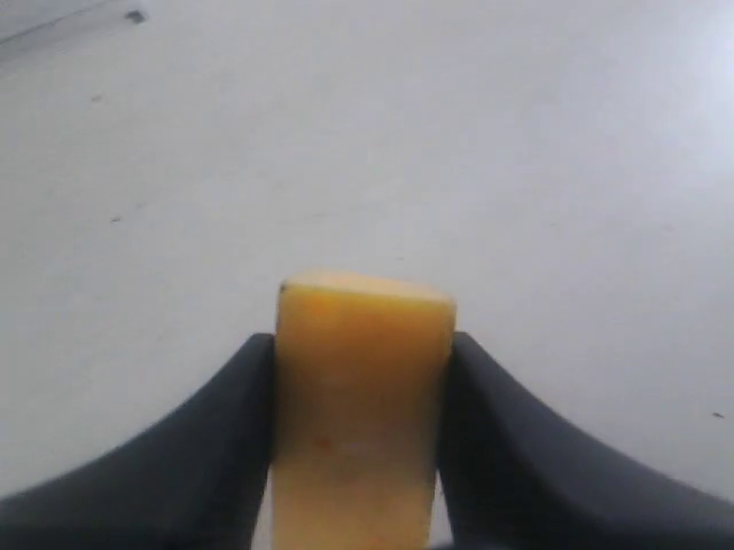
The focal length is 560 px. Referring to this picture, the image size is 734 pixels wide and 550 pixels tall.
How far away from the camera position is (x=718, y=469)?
0.21 m

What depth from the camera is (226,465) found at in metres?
0.07

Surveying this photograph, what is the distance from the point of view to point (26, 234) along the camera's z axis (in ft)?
0.74

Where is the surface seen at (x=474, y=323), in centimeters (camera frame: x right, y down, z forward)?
(4.4, 3.0, 22.6)

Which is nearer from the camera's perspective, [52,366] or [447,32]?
[52,366]

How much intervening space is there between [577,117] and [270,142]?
0.489 feet

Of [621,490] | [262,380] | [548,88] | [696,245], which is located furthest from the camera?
[548,88]

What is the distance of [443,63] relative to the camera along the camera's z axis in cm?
28.6

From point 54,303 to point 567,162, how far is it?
22.6 cm

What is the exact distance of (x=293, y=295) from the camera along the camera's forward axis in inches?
4.01

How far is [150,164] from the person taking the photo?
0.807 ft

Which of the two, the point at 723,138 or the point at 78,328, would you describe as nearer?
the point at 78,328

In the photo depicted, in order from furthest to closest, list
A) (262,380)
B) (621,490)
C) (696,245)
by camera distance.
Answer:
1. (696,245)
2. (262,380)
3. (621,490)

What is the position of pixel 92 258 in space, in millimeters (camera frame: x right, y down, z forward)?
(-108, 3, 225)

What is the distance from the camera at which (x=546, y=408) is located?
0.09 m

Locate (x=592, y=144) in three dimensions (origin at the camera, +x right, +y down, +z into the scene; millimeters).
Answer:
(108, -50, 271)

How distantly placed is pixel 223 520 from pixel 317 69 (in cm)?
24.2

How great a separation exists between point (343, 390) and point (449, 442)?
2.4cm

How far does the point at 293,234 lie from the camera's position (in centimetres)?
23.6

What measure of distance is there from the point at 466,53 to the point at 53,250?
212 mm

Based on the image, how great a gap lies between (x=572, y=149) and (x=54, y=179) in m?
0.23

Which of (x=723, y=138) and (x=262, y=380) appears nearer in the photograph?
(x=262, y=380)

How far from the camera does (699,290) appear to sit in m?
0.24
